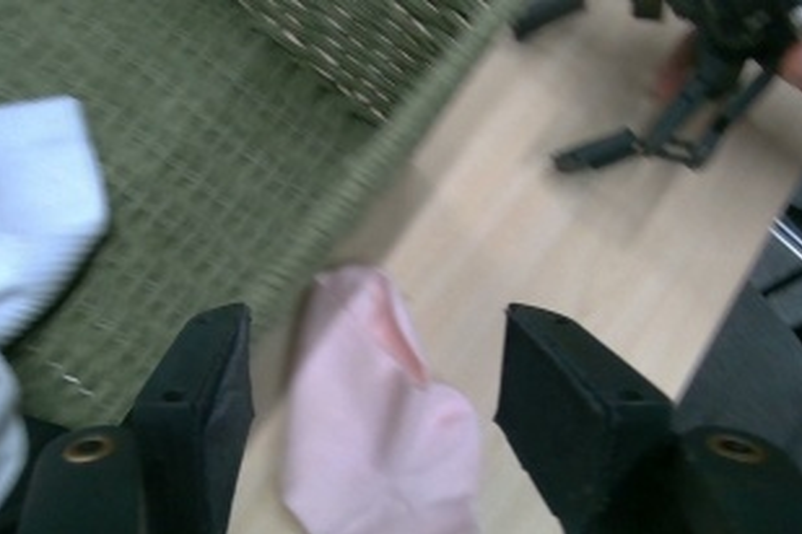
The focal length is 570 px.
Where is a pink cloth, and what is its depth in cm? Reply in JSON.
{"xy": [380, 473], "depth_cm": 25.9}
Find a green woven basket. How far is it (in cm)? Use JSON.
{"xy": [263, 99], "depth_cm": 27.7}
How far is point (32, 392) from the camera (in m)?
0.226
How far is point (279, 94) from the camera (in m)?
0.279
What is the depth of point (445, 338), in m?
0.281
